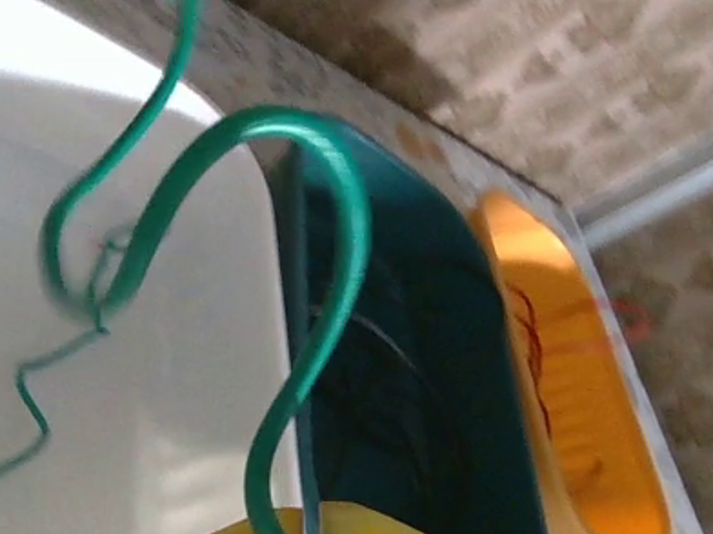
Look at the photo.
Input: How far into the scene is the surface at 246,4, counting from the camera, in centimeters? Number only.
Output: 50.9
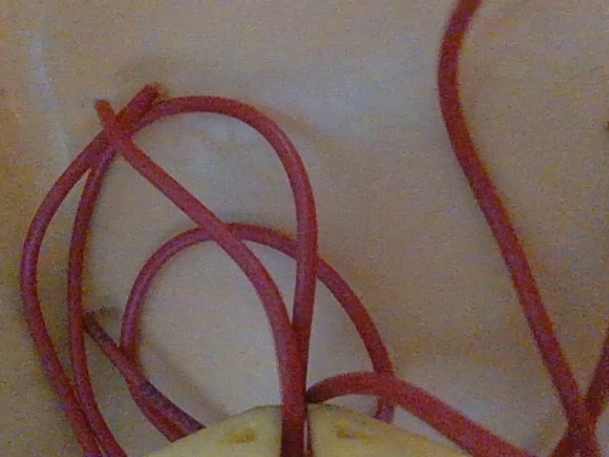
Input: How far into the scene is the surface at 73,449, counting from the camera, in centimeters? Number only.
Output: 12.2
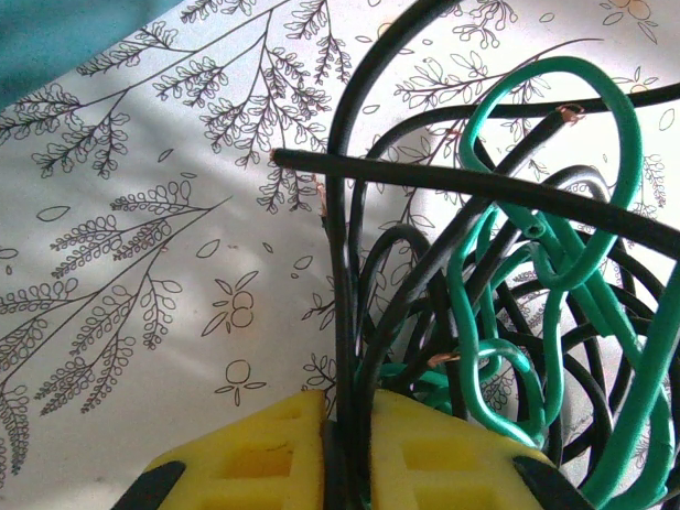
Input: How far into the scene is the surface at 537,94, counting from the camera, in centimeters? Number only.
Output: 13.8
